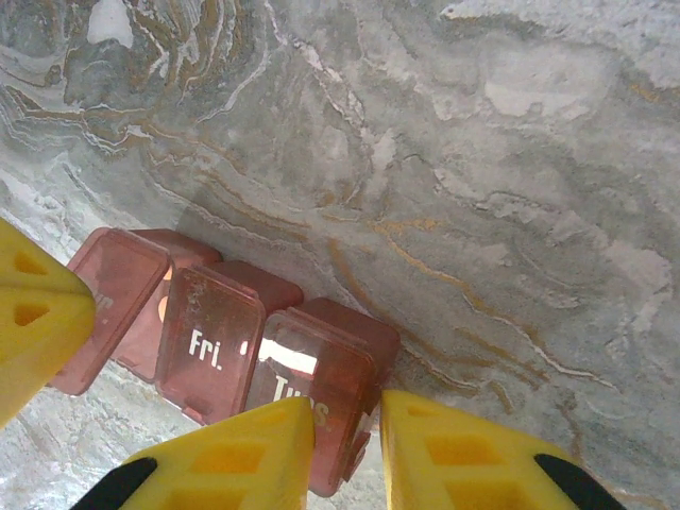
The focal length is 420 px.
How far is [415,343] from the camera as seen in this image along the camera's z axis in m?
0.105

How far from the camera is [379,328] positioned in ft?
0.332

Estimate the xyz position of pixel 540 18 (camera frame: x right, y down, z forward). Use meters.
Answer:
(0.041, -0.049, 0.086)

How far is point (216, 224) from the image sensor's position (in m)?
0.126

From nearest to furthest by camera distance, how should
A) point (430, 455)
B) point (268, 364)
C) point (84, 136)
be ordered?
point (430, 455) → point (268, 364) → point (84, 136)

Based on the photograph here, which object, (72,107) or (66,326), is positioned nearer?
(66,326)

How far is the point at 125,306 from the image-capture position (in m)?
0.106

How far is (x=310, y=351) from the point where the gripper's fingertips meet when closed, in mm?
16

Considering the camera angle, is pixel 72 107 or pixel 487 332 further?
pixel 72 107

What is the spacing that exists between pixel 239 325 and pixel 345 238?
0.114 ft

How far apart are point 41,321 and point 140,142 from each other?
7.5 cm

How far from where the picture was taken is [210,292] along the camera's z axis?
10.1 cm

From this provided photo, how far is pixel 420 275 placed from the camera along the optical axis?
0.102 m

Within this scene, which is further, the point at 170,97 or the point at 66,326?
the point at 170,97

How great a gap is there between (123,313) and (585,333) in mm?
110

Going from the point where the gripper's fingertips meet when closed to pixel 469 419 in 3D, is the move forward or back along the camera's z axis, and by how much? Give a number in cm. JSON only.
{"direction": "back", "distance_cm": 1.7}

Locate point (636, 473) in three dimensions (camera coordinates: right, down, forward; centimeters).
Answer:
(6.3, 4.7, 8.8)

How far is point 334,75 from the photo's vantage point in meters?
0.105

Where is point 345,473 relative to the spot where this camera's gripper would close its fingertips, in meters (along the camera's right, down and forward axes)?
(0.000, 0.015, 0.003)

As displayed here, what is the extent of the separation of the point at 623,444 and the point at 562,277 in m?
0.038

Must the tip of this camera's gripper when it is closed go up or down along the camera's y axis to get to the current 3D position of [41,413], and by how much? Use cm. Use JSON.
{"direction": "down", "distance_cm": 3.2}

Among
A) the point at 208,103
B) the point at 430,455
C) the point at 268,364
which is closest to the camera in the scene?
the point at 430,455

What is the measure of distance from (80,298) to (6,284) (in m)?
0.013

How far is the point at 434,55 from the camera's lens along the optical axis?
95 mm

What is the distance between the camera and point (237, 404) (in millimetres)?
101

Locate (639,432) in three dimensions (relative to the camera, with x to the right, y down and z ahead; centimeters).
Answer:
(6.3, 3.8, 8.7)

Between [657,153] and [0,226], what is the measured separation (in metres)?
0.134
